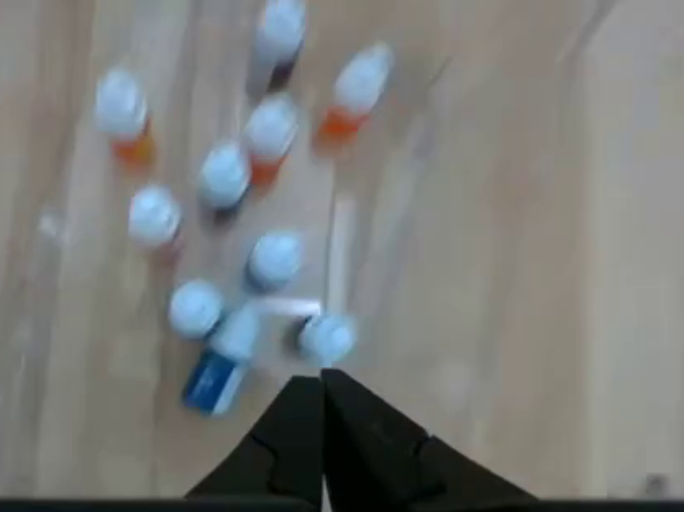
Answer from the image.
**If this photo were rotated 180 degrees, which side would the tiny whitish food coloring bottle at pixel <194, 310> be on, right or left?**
right

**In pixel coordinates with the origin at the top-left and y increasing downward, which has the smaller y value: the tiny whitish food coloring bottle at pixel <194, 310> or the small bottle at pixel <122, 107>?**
the small bottle

